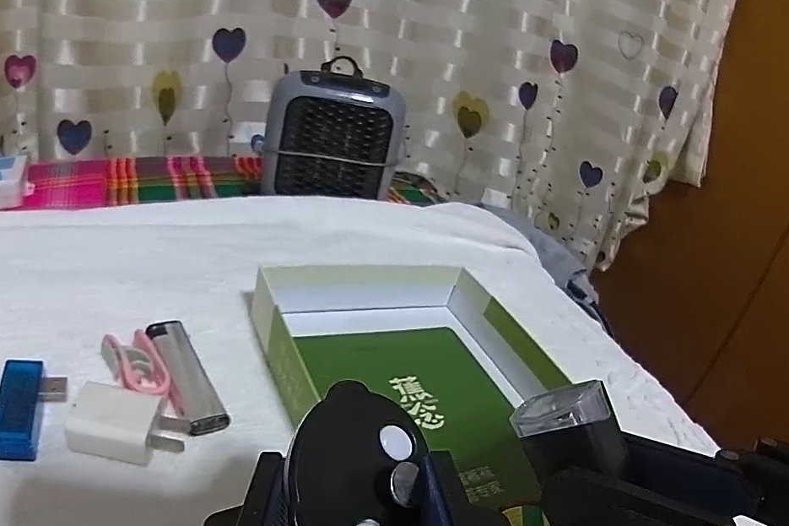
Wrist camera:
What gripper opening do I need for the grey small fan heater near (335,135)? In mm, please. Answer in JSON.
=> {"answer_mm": 118}
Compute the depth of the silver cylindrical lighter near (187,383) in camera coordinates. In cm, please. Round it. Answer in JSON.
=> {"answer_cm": 25}
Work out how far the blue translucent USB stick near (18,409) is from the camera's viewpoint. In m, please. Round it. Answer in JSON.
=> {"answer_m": 0.20}
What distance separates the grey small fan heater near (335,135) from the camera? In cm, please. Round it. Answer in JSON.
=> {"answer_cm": 42}
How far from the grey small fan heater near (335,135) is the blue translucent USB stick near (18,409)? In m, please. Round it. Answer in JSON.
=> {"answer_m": 0.33}
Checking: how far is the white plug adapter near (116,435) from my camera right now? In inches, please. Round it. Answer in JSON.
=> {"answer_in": 8}
